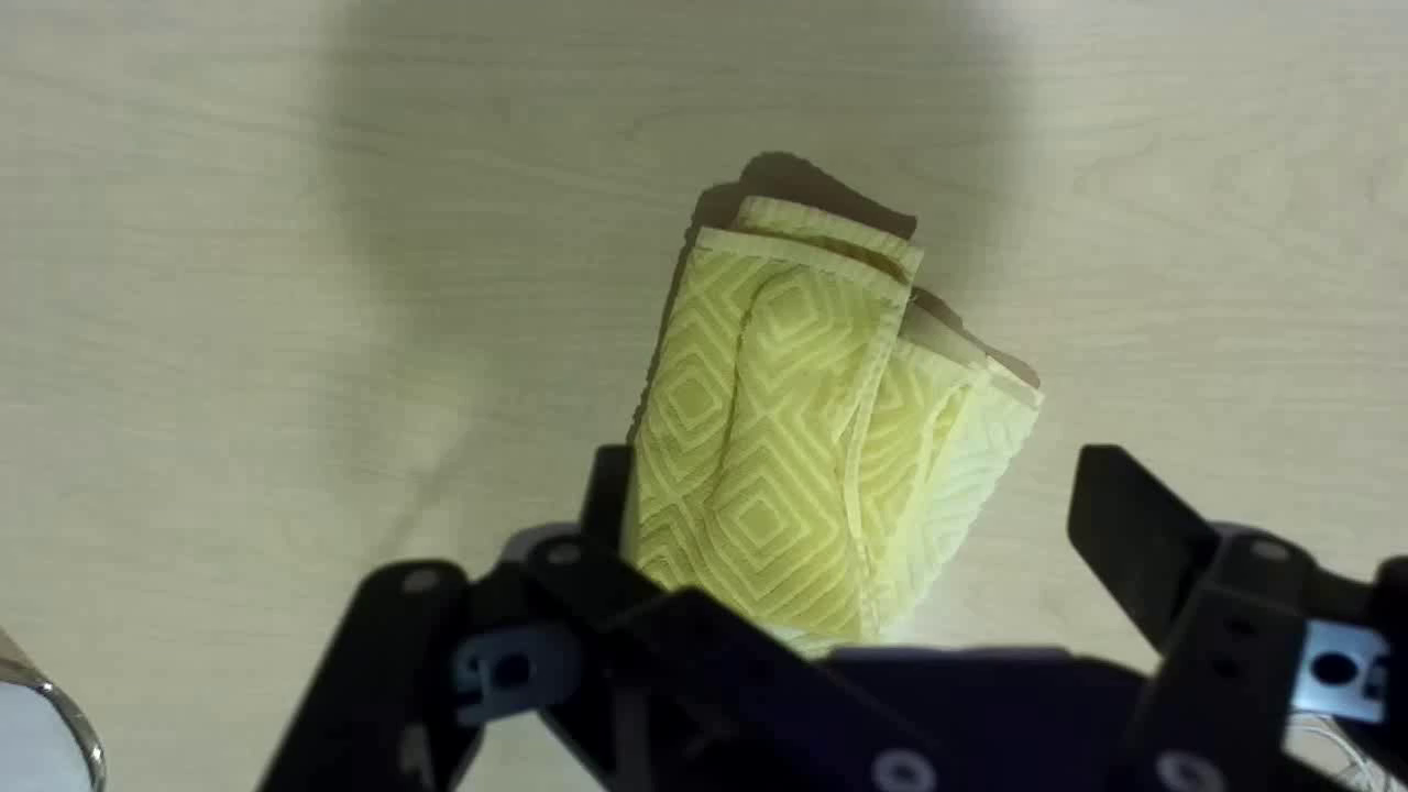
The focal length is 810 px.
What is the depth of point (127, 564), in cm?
50.4
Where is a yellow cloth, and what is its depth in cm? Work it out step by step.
Location: (833, 430)
Edge pixels: (659, 354), (981, 504)
Apparent span = √((981 - 659)² + (504 - 354)²) = 355 px
Physical span ≈ 19.8 cm
Distance = focal length × physical span / apparent span = 810 × 19.8 / 355 = 45.2 cm
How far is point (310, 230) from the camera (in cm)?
44.4
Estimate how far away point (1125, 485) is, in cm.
14.2
